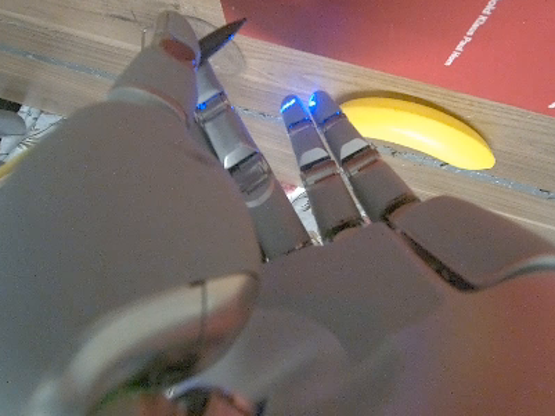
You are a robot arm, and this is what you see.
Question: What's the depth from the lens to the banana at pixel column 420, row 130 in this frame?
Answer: The banana at pixel column 420, row 130 sits about 26.4 cm away.

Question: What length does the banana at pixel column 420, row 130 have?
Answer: 13.9 cm.

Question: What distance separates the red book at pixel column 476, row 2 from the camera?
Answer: It's 13.7 cm away.

